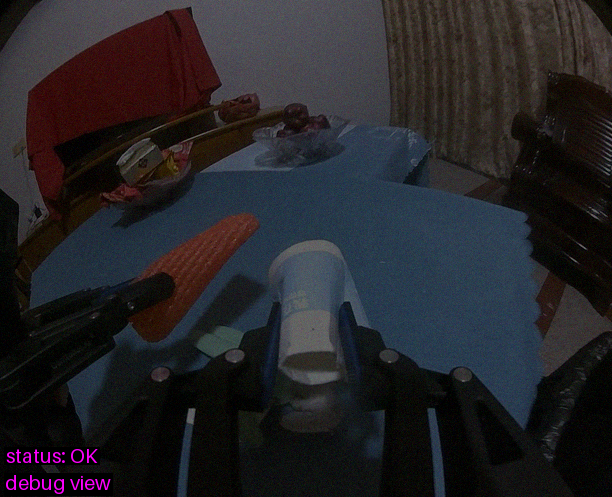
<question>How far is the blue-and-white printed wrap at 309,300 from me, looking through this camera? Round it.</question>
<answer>0.10 m</answer>
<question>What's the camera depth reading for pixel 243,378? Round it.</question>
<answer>0.07 m</answer>
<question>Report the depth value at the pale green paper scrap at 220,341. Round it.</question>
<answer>0.21 m</answer>
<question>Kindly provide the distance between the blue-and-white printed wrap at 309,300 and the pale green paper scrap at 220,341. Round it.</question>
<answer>0.15 m</answer>
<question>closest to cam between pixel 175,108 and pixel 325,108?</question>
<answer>pixel 175,108</answer>
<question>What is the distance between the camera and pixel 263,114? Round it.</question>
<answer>1.26 m</answer>
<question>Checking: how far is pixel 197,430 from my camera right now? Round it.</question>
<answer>0.04 m</answer>
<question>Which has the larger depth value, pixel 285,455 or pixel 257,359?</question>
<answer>pixel 285,455</answer>
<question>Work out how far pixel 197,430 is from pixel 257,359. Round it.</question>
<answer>0.03 m</answer>
